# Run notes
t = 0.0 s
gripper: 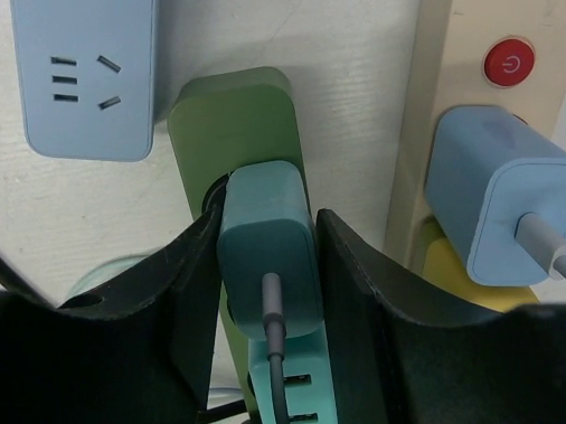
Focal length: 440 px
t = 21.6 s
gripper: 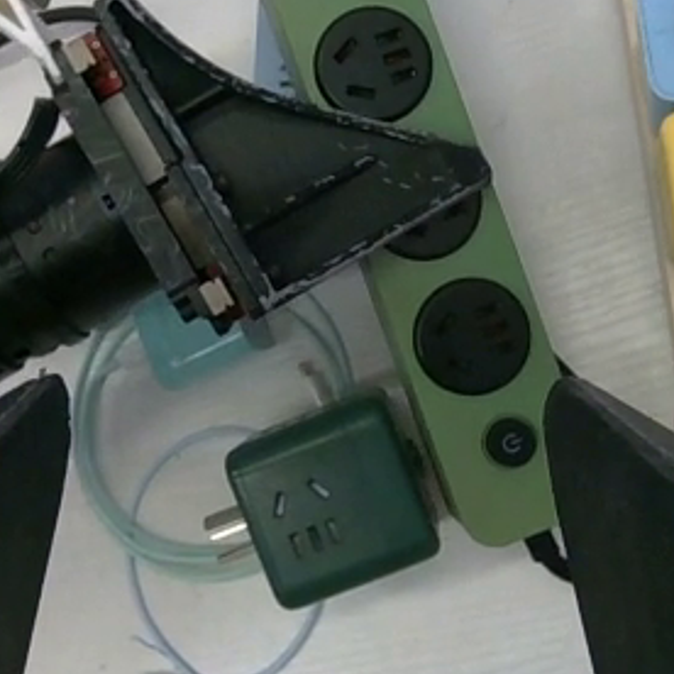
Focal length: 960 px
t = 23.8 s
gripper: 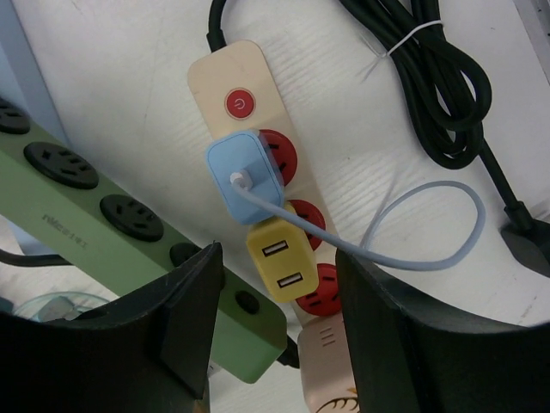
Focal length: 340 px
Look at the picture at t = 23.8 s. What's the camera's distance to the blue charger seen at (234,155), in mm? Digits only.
154

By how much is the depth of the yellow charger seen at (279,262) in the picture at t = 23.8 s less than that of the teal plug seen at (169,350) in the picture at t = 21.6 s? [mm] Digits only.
211

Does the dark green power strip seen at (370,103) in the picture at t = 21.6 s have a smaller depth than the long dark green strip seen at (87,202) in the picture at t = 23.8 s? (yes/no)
no

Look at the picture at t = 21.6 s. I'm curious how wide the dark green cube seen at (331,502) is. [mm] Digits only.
58

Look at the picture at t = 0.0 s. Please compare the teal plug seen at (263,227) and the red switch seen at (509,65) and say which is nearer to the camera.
teal plug

